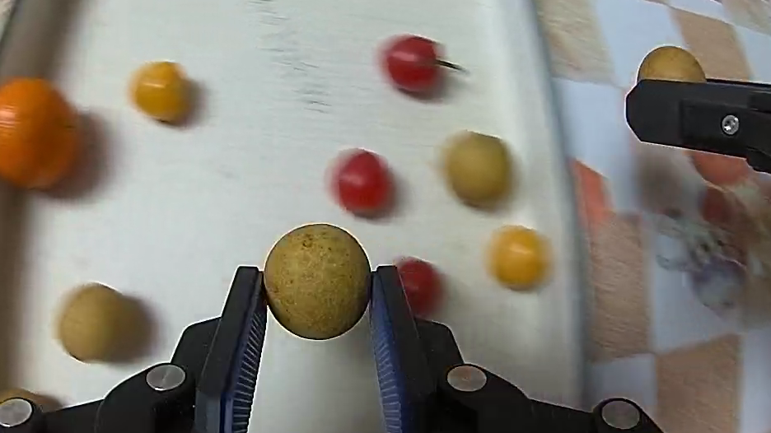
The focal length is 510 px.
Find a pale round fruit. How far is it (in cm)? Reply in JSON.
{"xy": [315, 273], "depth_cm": 10.5}
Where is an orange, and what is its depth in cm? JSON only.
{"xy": [26, 121], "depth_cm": 14.8}
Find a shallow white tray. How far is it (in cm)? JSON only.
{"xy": [273, 6], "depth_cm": 21.3}
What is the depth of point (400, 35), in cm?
21.3
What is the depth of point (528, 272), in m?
0.16
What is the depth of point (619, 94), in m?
0.22
